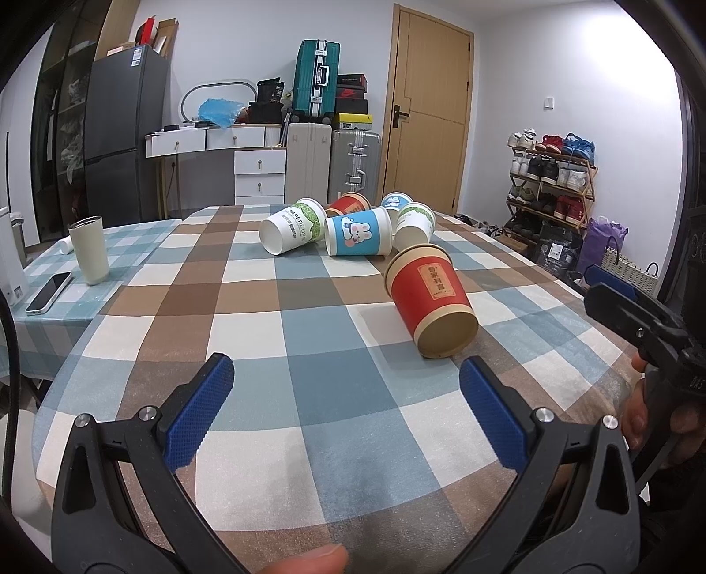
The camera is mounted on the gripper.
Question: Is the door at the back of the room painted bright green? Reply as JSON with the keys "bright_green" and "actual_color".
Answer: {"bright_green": false, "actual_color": "light brown"}

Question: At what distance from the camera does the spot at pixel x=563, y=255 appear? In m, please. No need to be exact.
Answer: 1.23 m.

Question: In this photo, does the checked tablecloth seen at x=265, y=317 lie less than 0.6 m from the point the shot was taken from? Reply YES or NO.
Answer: YES.

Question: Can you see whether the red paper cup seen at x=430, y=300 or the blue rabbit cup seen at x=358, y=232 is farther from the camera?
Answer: The blue rabbit cup.

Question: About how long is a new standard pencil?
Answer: A new standard pencil is about 19 centimetres long.

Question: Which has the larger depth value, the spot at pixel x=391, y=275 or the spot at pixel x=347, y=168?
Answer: The spot at pixel x=347, y=168.

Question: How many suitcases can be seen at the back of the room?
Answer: There are three suitcases.

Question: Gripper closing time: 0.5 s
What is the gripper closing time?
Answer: 0.5 s

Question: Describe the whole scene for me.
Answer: A gripper with blue pads reaches over a table with a checked cloth, where several paper cups are lying or standing. Behind the table are luggage, a white set of drawers, a dark fridge and a closed door. A rack full of shoes stands against the wall on the right.

